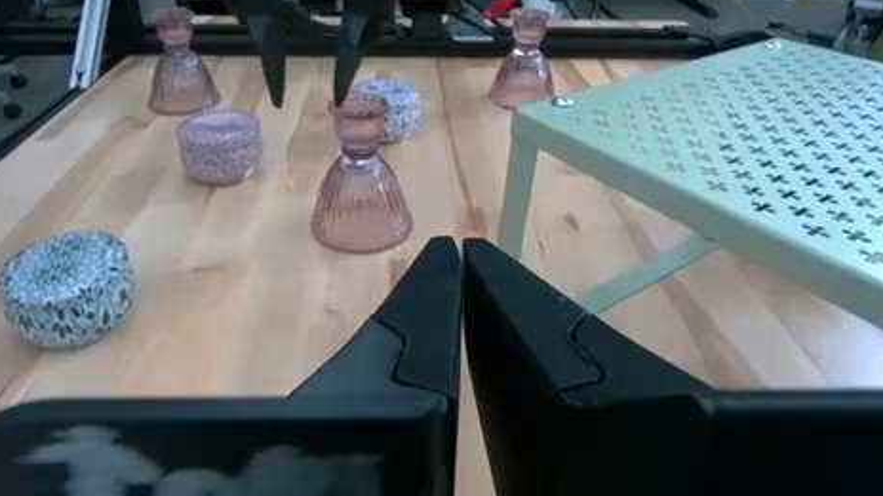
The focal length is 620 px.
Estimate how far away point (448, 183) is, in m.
0.48
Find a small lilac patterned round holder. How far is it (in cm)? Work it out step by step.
Pixel: (217, 133)
Opposite edges: (179, 152), (260, 143)
Size in the image = sqrt((260 - 179)**2 + (152 - 143)**2) = 81 px
Physical size ~ 6.0 cm
Distance = focal length * physical size / size in the image = 620 * 6.0 / 81 = 45.9 cm
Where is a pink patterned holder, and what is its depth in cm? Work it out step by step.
Pixel: (362, 225)
Opposite edges: (362, 95), (362, 251)
Size in the image = 251 - 95 = 156 px
Physical size ~ 10.0 cm
Distance = focal length * physical size / size in the image = 620 * 10.0 / 156 = 39.7 cm
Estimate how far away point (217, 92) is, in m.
0.65
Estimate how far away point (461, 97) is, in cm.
64.2
